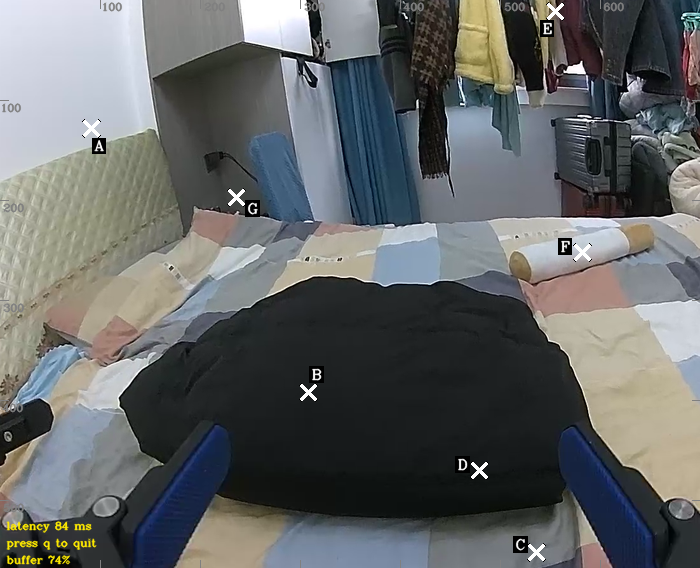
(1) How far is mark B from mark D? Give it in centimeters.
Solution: Roughly 17.2 cm in a straight line.
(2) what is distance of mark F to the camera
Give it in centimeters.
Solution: Maybe 72.6 cm.
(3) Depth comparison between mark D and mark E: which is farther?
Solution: Mark E, it's more distant.
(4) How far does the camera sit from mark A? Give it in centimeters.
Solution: Maybe 116.1 cm.
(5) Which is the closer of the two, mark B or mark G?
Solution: Should be mark B.
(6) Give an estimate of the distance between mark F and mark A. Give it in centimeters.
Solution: About 163.2 cm.
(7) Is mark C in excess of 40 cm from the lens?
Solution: No
